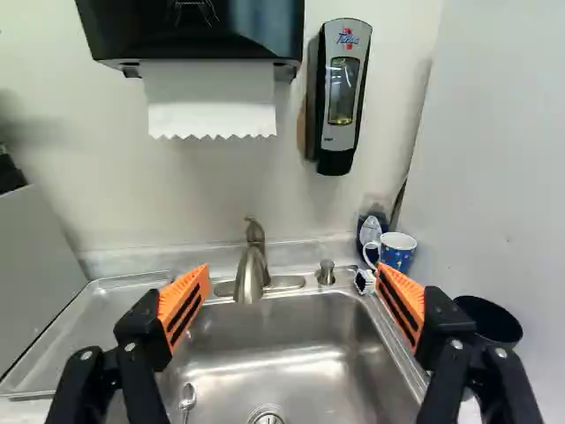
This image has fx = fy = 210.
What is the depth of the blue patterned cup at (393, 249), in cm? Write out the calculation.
Real size ≈ 8.2 cm
Endpoints: (381, 245), (413, 256)
Size in pixels = √((413 - 381)² + (256 - 245)²) = 34 px
Distance = focal length × real size / size in pixels = 210 × 8.2 / 34 = 50.6 cm
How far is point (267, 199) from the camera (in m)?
0.618
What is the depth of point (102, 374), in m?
0.101
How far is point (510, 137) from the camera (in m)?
0.320
